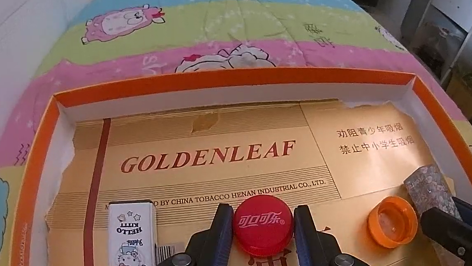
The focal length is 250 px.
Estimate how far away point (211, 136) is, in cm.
16.4
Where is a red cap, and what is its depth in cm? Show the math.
Pixel: (262, 220)
Opposite edges: (263, 194), (263, 256)
Span in the image = 256 - 194 = 62 px
True span ≈ 3.0 cm
Depth = focal length × true span / span in the image = 250 × 3.0 / 62 = 12.1 cm
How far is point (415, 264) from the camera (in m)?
0.12
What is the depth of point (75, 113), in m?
0.15
